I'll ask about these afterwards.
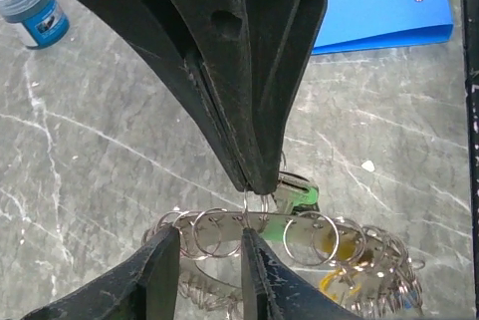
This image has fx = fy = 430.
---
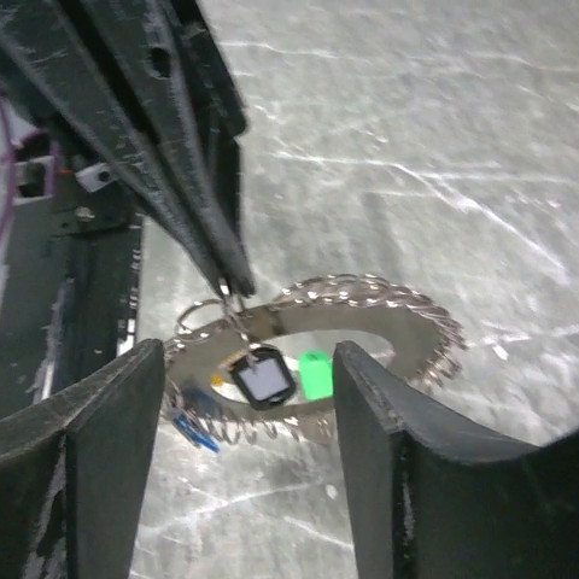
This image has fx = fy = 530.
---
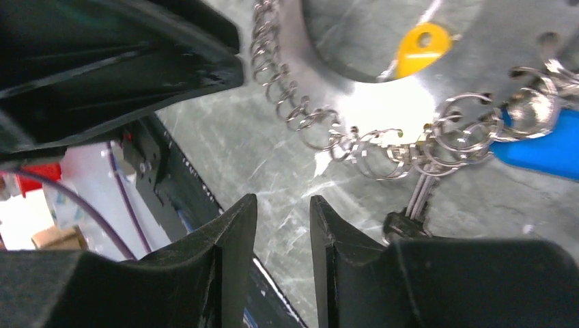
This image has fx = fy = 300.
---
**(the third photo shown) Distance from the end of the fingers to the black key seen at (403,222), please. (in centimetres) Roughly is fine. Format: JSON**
{"result_cm": 6}

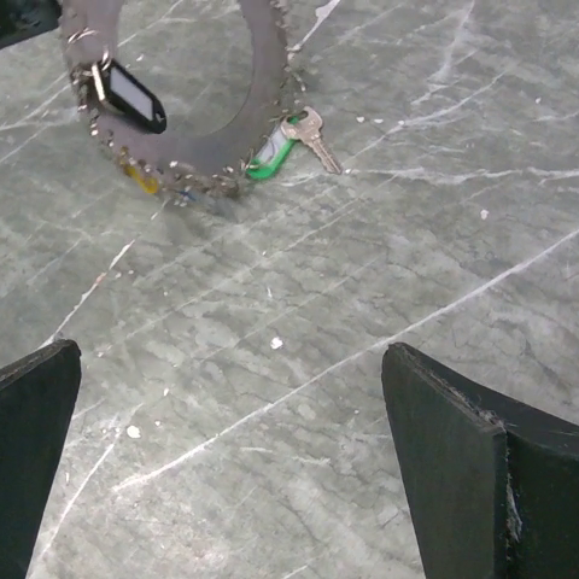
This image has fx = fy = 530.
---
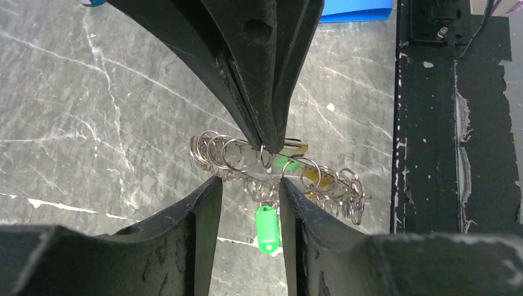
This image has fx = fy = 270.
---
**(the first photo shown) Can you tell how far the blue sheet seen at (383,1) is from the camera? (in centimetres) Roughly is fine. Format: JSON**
{"result_cm": 41}

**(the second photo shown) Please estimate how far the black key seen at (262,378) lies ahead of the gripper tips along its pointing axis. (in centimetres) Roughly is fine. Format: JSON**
{"result_cm": 2}

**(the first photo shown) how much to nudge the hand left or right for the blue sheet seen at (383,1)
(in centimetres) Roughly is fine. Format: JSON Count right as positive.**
{"right_cm": 15}

